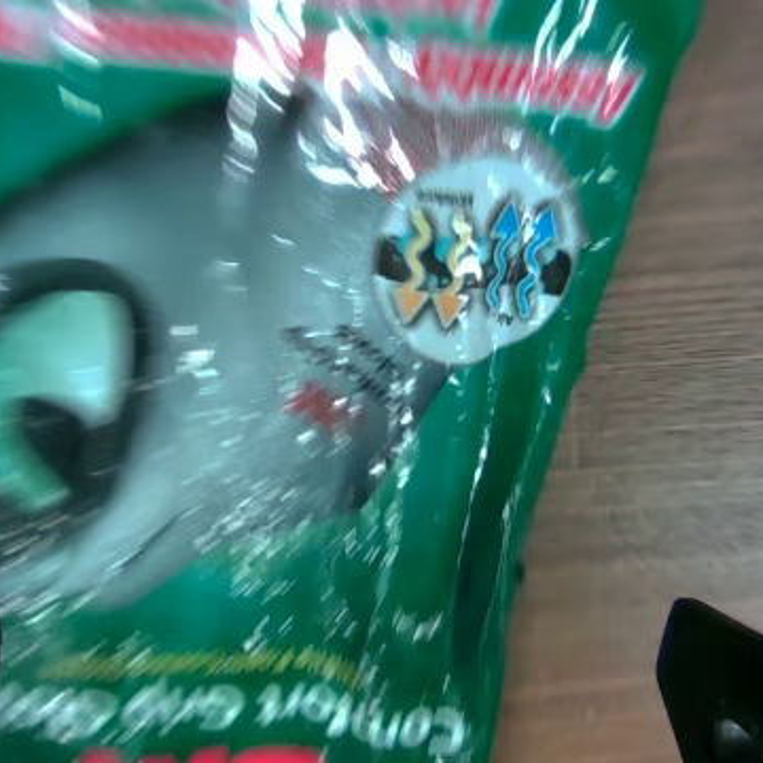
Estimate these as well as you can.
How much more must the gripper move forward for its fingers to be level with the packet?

Approximately 1.8 in

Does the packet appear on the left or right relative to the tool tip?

Left

